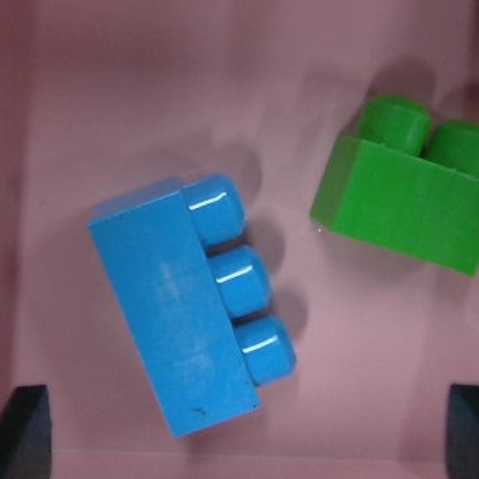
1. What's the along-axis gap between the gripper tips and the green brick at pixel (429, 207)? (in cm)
10.1 cm
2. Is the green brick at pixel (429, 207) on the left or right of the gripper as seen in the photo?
right
